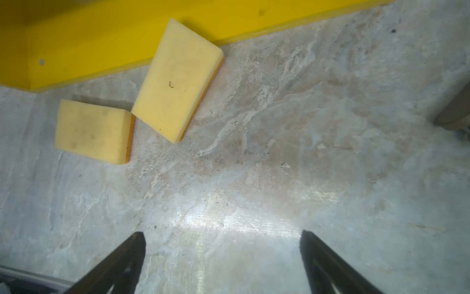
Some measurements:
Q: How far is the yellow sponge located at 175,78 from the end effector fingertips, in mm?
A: About 166 millimetres from the yellow sponge located at 175,78.
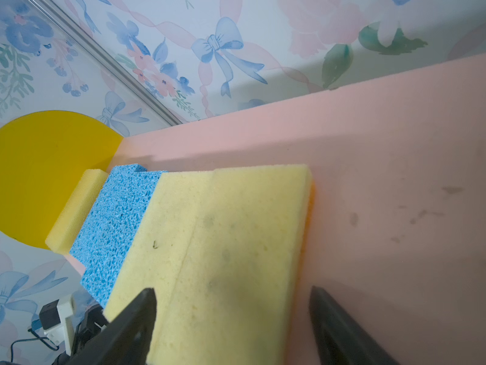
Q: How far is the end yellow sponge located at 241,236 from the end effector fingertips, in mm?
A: About 31 millimetres from the end yellow sponge located at 241,236.
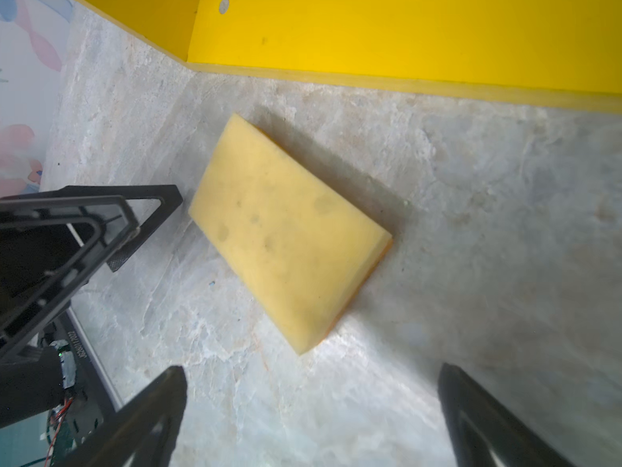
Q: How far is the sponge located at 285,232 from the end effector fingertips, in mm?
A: About 64 millimetres from the sponge located at 285,232.
